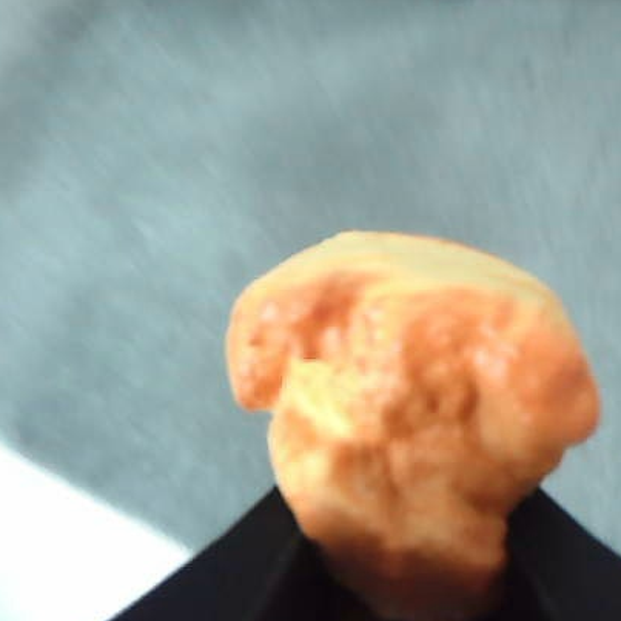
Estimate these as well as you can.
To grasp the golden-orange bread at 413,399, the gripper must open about 4 centimetres.
